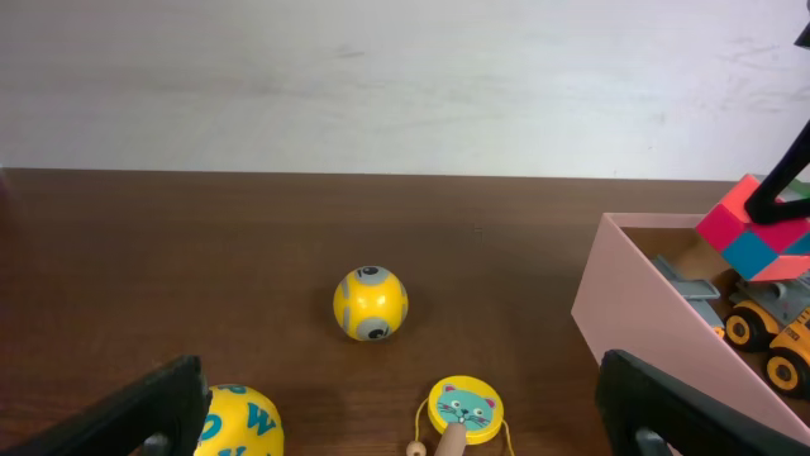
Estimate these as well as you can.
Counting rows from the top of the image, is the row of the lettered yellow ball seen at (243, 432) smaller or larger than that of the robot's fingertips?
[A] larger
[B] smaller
A

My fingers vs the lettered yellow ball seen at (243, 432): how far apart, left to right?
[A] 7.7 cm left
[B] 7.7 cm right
A

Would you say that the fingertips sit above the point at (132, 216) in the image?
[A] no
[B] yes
A

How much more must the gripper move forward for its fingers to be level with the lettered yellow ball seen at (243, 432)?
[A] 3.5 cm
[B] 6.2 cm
B

